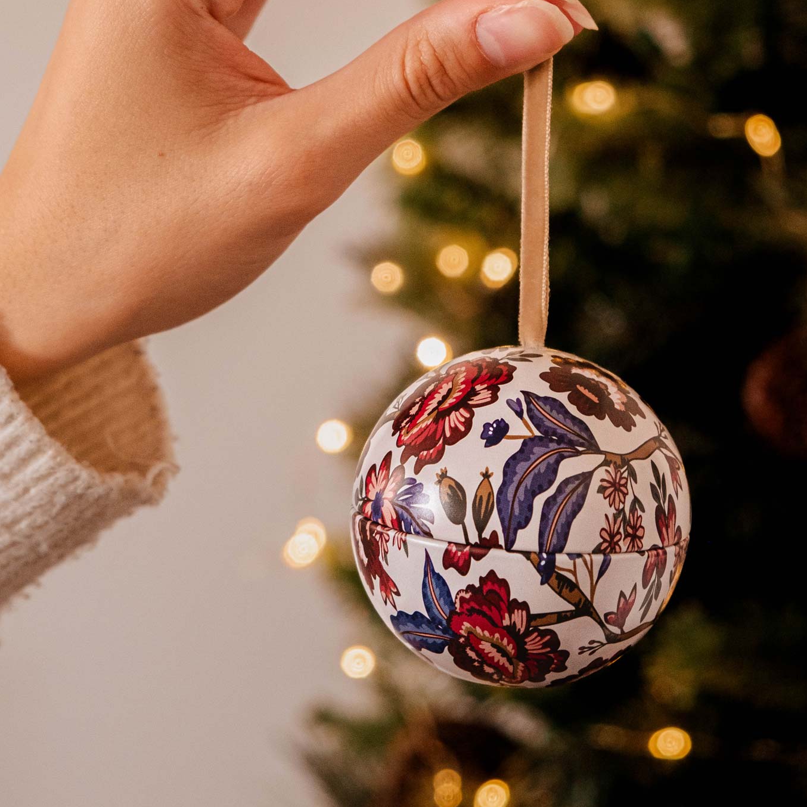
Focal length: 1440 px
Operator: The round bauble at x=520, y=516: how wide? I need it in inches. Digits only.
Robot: 2.9
